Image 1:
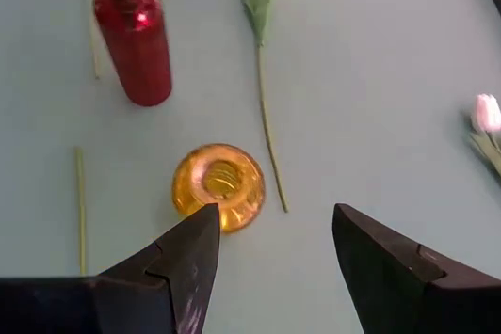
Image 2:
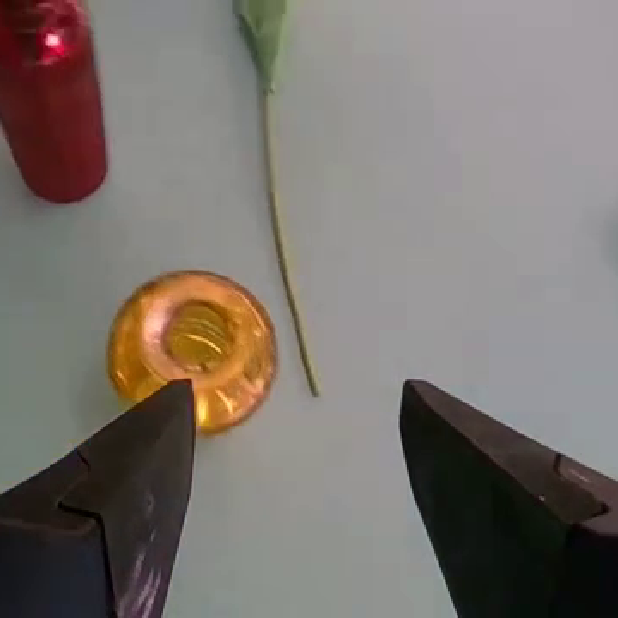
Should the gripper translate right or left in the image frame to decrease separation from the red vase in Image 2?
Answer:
Left.
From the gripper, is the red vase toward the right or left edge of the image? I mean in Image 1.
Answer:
Left.
